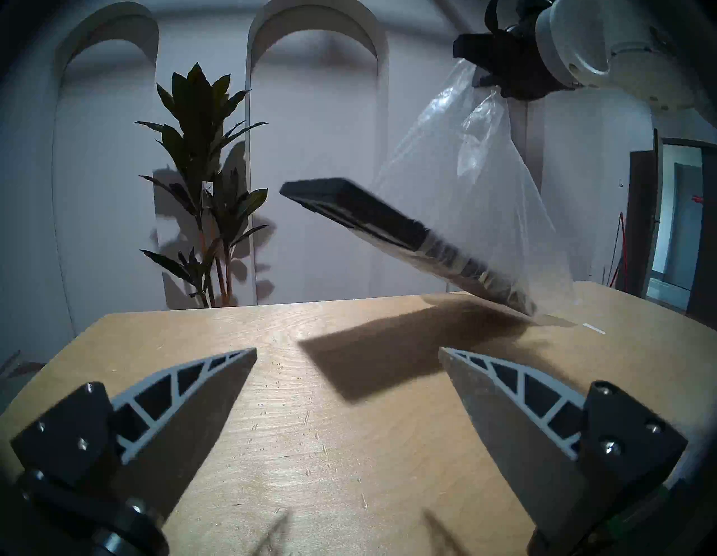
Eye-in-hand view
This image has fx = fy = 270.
Depth check: is the spot at pixel x=230, y=200 in front of the small white strip near x=593, y=328 from the camera's point of view? Yes or no?

no

Let me know the depth of the spot at pixel x=196, y=507. Answer in meters. Use a full sentence.

By my estimate, the spot at pixel x=196, y=507 is 0.15 m from the camera.

Using depth, how far is the small white strip near x=593, y=328 from the spot at pixel x=288, y=446? Answer in meters. Use a full sentence.

The actual distance between the small white strip near x=593, y=328 and the spot at pixel x=288, y=446 is close to 0.52 m.

